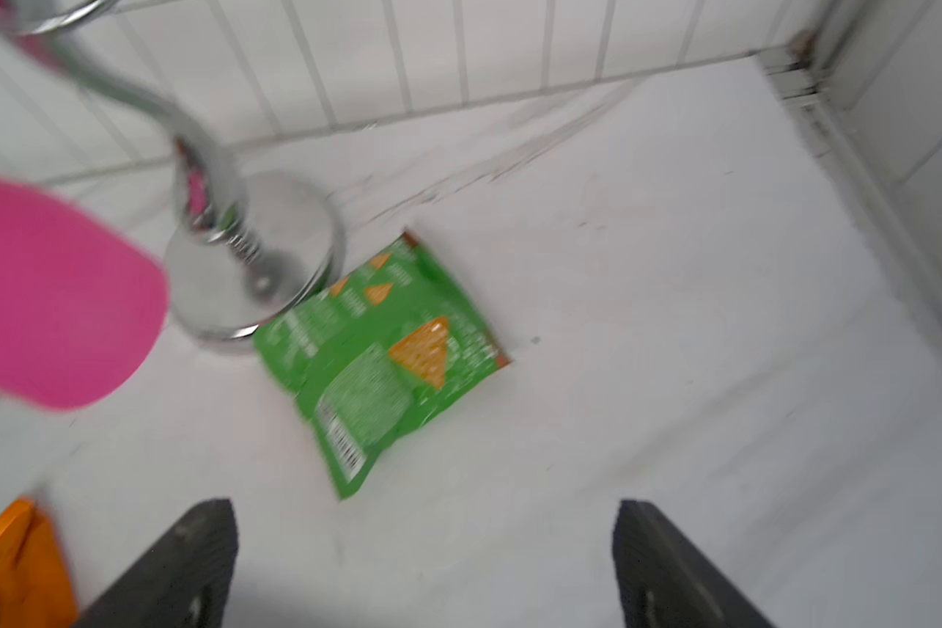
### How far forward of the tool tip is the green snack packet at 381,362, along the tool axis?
I'd say 18.1 cm.

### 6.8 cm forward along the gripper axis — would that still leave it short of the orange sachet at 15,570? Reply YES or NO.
YES

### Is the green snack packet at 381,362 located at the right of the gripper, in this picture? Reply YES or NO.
NO

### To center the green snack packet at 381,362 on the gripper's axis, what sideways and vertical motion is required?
You'd move 3.2 cm to the left and 10.8 cm down.

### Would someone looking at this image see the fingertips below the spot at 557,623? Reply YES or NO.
NO.

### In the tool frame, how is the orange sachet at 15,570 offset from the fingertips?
Measured from the fingertips in gripper coordinates, the orange sachet at 15,570 lies 26.0 cm to the left, 21.6 cm down and 12.5 cm forward.

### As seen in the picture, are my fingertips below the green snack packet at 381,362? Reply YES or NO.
YES.

